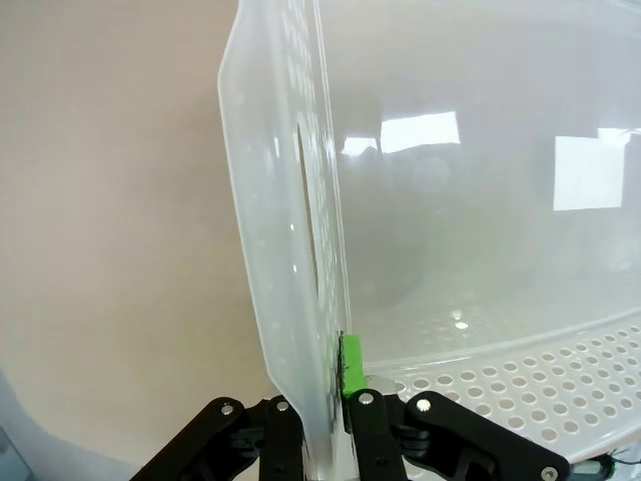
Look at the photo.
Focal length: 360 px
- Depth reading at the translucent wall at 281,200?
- Measured from the camera, the translucent wall at 281,200 is 3.1 in away.
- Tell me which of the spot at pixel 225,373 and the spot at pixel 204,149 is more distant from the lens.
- Comparing the spot at pixel 204,149 and the spot at pixel 225,373, the more distant object is the spot at pixel 225,373.
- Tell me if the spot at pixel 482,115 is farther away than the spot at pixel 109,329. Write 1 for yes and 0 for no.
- 0
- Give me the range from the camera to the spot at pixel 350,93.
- The spot at pixel 350,93 is at a depth of 6.2 in.
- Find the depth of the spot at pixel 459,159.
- Measured from the camera, the spot at pixel 459,159 is 6.6 in away.
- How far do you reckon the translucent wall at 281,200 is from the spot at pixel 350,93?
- The vector from the translucent wall at 281,200 to the spot at pixel 350,93 has a length of 4.0 in.
